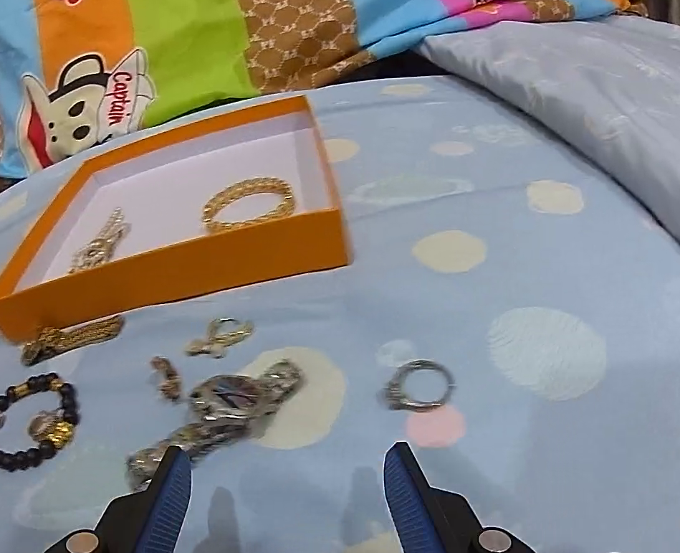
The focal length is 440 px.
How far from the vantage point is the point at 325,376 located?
16.4 centimetres

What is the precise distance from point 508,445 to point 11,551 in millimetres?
192

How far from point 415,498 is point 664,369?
128 mm

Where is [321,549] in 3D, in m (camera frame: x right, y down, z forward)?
(-0.004, 0.080, 0.114)

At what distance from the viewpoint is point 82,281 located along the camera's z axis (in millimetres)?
196

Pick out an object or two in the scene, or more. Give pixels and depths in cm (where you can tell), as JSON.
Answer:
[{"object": "silver watch", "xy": [225, 414], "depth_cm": 14.4}, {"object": "silver ring", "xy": [418, 385]}]

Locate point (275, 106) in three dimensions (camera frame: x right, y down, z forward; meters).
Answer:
(-0.051, -0.147, 0.358)

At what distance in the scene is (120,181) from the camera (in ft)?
1.199

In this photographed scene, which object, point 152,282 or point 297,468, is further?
point 152,282

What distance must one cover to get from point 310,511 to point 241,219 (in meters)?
0.184

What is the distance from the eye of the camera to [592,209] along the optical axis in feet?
0.748

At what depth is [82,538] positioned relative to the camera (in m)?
0.062

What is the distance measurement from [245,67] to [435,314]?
1.453ft

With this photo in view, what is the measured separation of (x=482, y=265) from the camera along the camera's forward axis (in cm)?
20.1

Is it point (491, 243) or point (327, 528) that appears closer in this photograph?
point (327, 528)

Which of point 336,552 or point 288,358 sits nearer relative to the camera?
point 336,552

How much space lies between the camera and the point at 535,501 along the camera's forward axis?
115 mm

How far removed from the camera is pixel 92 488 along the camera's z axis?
13.5 cm
